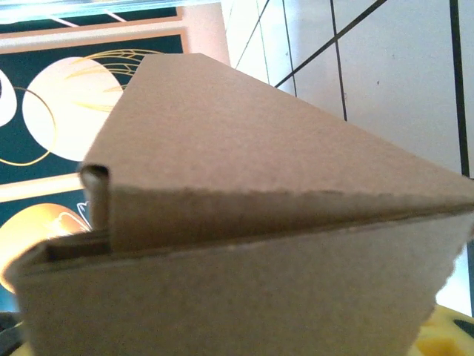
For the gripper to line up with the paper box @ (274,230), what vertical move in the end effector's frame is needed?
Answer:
Up 4.1 cm.
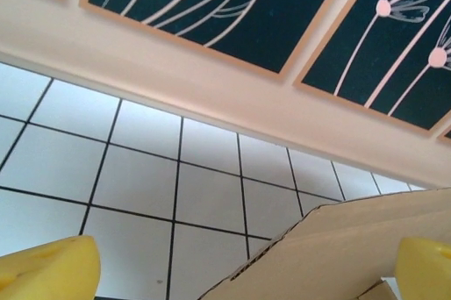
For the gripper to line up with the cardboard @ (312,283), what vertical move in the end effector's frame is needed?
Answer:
Down 18.9 cm.
